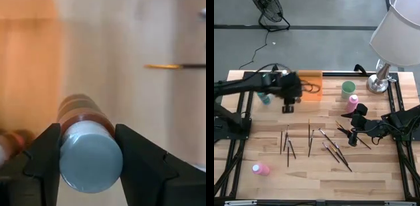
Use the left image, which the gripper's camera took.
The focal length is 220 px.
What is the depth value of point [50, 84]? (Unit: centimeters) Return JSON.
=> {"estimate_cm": 29.3}
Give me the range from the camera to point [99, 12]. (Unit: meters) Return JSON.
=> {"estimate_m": 0.287}
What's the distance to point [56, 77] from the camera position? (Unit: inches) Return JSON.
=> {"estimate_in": 11.5}
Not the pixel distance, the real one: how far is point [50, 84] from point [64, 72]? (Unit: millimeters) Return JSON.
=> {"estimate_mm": 26}
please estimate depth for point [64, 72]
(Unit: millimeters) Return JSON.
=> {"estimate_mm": 291}
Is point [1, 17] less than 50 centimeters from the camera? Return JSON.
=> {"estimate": true}
